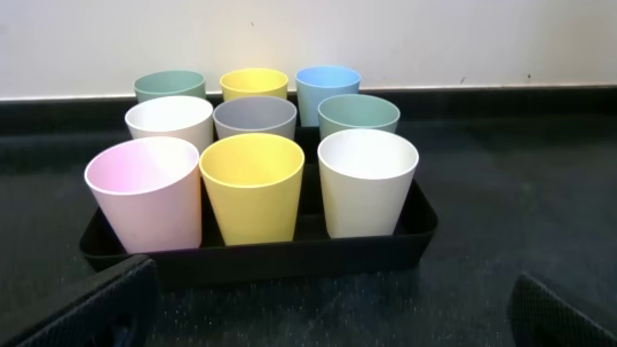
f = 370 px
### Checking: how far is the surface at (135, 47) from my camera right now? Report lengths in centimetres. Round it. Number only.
45

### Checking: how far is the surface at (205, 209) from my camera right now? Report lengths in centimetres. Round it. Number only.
33

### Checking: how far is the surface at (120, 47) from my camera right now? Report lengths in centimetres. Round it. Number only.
45

